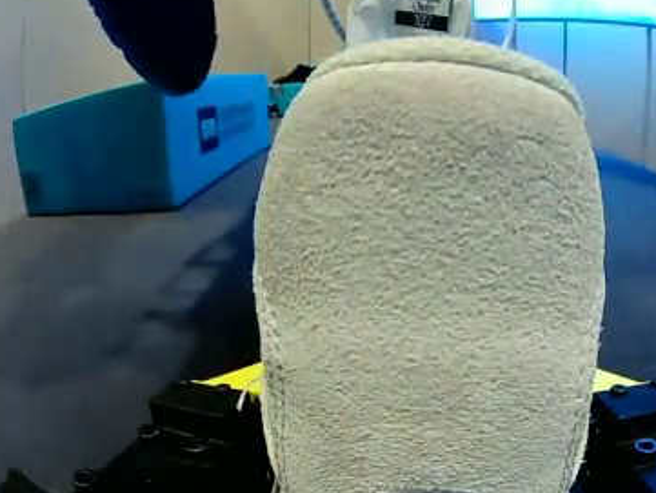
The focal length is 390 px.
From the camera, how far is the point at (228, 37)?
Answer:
239.3 cm.
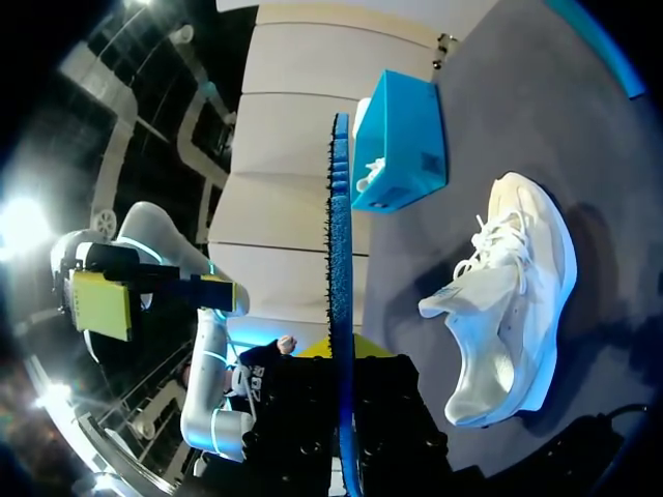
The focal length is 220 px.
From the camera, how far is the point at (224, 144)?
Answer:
421.6 cm.
